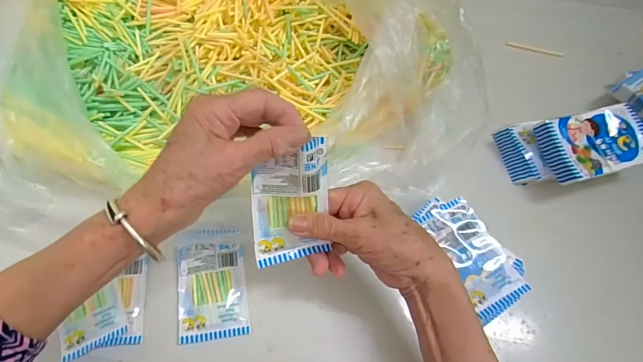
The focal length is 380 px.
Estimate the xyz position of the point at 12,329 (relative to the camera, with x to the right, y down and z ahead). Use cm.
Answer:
(-18.0, 8.6, 20.6)

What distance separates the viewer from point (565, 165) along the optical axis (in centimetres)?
41.0

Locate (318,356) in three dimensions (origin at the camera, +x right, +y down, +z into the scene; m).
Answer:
(-0.004, 0.160, 0.349)

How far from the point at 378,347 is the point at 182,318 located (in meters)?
0.187

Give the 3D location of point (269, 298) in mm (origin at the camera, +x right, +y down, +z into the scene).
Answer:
(-52, 115, 370)

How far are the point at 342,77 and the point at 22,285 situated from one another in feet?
1.211

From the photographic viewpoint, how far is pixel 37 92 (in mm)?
363

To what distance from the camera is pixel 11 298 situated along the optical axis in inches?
8.10

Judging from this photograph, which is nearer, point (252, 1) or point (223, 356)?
point (223, 356)

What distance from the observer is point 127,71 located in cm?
41.2

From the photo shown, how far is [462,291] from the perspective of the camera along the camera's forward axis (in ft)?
0.955

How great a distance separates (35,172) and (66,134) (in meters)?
0.053

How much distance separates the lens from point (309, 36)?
0.448 m

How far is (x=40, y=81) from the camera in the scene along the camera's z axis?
0.367 meters

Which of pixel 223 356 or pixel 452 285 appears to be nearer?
pixel 452 285

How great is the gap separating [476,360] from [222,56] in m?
0.386

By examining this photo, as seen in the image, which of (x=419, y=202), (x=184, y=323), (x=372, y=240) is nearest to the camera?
(x=372, y=240)

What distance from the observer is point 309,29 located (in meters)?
0.452

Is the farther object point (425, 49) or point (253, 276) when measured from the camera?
point (425, 49)

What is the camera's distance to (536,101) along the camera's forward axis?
0.559m

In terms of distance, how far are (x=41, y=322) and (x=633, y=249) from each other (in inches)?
21.05

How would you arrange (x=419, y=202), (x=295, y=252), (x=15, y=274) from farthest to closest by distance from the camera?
(x=419, y=202)
(x=295, y=252)
(x=15, y=274)

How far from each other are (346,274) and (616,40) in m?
0.534
